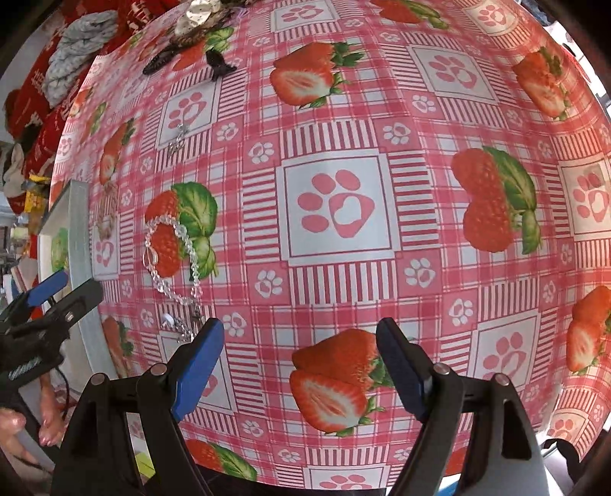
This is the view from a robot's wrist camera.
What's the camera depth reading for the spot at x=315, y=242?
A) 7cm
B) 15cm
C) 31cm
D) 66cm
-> B
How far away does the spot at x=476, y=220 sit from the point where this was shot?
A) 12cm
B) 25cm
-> A
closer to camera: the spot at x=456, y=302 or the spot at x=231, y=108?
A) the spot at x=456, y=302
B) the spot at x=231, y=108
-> A
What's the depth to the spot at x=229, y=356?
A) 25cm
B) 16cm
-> B
